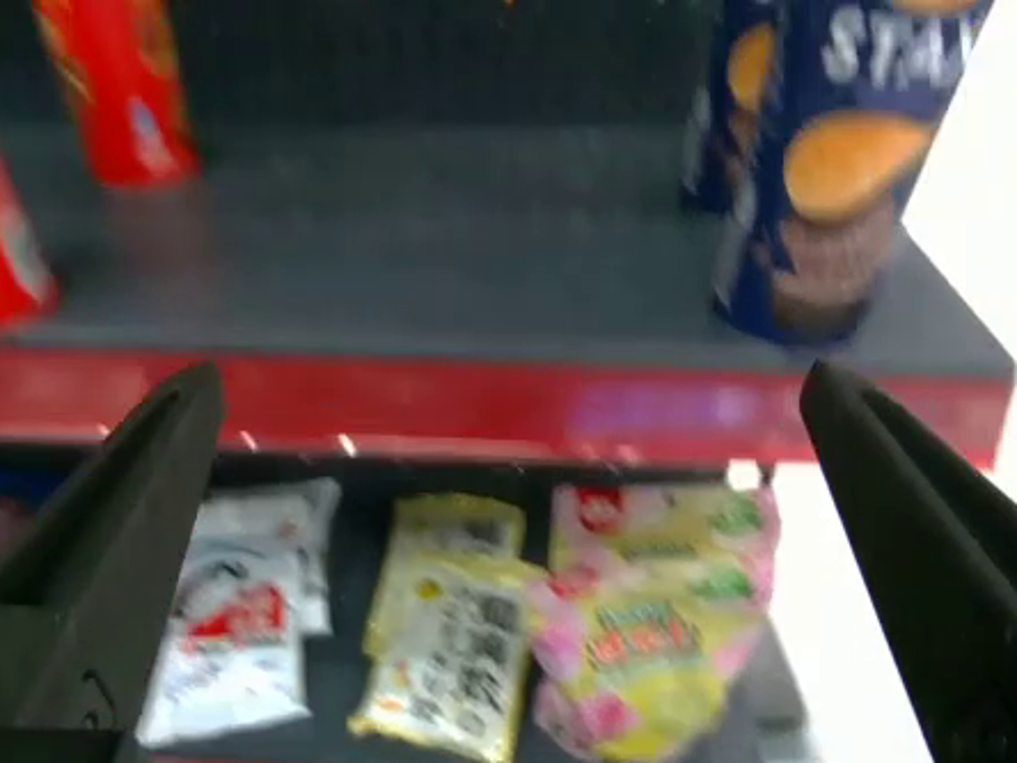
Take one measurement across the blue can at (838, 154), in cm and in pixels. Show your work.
Physical size ≈ 5.7 cm
Opposite edges: (763, 125), (913, 183)
Apparent size = √((913 − 763)² + (183 − 125)²) = 161 px
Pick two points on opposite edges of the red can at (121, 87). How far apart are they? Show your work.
Physical size ≈ 6.5 cm
Opposite edges: (67, 98), (177, 77)
Apparent size = √((177 − 67)² + (98 − 77)²) = 112 px
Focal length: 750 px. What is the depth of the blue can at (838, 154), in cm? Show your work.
Depth = focal length × physical size ÷ apparent size = 750 × 5.7 ÷ 161 = 26.6 cm
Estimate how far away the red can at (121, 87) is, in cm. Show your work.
Depth = focal length × physical size ÷ apparent size = 750 × 6.5 ÷ 112 = 43.5 cm
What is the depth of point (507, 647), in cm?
67.0
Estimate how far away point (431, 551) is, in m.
0.73
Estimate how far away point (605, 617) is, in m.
0.54
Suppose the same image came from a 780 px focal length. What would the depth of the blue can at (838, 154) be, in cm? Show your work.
Depth = focal length × physical size ÷ apparent size = 780 × 5.7 ÷ 161 = 27.6 cm
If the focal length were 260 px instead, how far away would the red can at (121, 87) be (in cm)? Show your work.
Depth = focal length × physical size ÷ apparent size = 260 × 6.5 ÷ 112 = 15.1 cm
